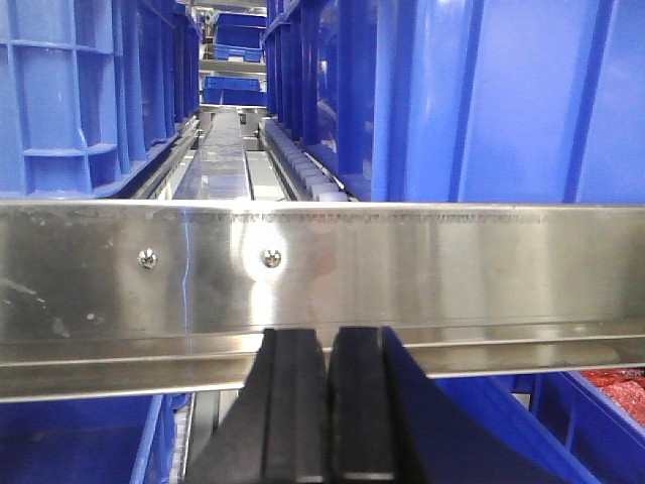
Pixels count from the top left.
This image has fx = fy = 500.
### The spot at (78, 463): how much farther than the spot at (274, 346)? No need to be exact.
Approx. 29 inches.

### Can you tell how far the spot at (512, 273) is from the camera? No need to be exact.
Approx. 11 inches.

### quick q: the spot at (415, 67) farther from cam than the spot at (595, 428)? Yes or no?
No.

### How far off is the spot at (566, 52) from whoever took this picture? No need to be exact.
Approx. 10 inches.

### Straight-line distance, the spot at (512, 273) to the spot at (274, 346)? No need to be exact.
Approx. 8 inches.

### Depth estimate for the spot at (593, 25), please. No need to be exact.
Approx. 10 inches.

